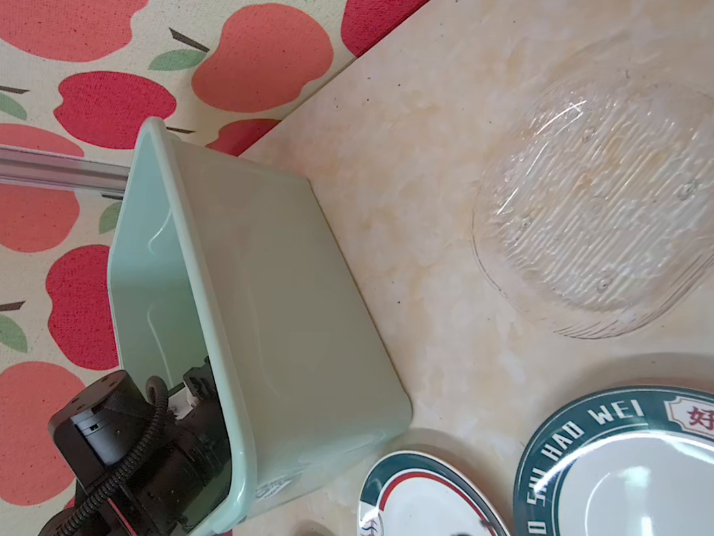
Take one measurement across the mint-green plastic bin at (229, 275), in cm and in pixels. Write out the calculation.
Real size ≈ 29.3 cm
Edge pixels: (120, 359), (342, 257)
Apparent size = √((342 - 120)² + (359 - 257)²) = 244 px
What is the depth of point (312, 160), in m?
0.529
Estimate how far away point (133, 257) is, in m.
0.571
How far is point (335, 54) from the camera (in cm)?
48.2
